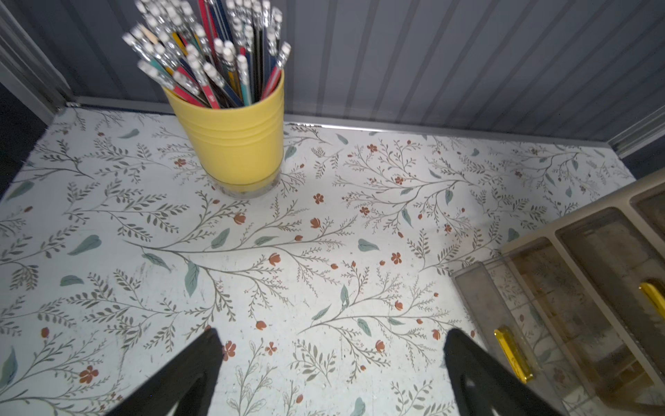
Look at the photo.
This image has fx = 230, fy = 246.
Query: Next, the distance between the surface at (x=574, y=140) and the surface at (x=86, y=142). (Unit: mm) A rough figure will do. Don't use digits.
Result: nine hundred forty-three millimetres
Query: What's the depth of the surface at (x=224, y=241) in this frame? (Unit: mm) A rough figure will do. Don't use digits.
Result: three hundred seven millimetres
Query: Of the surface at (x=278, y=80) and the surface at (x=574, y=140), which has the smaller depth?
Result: the surface at (x=278, y=80)
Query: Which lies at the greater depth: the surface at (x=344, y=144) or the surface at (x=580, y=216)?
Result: the surface at (x=344, y=144)
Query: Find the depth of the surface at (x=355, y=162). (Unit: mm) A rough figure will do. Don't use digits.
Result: four hundred five millimetres
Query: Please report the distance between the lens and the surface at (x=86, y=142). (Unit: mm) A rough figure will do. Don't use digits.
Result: three hundred thirty-six millimetres
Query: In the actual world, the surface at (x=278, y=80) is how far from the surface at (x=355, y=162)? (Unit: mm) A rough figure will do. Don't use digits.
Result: one hundred ninety-nine millimetres
